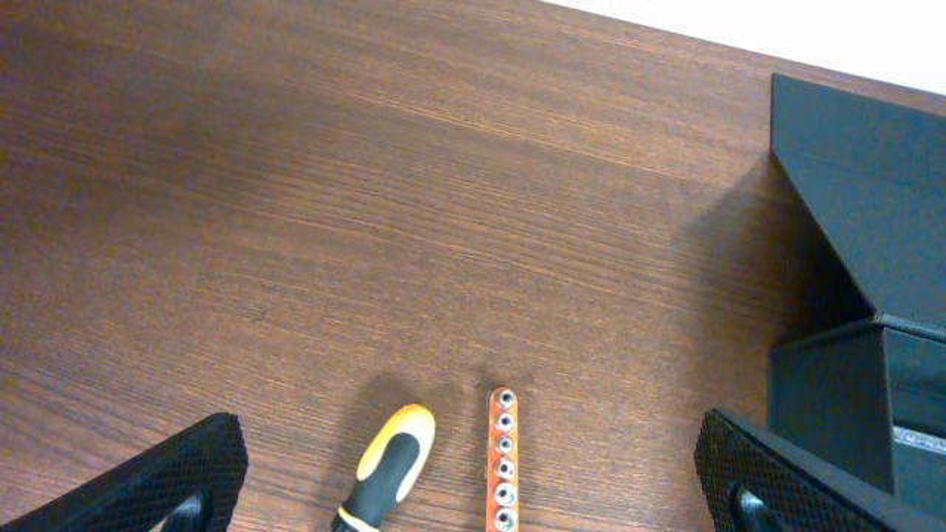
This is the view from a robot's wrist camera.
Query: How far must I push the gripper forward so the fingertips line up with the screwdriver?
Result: approx. 11.0 cm
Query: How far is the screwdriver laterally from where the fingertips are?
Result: 3.9 cm to the left
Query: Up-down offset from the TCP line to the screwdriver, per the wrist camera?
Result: 12.2 cm down
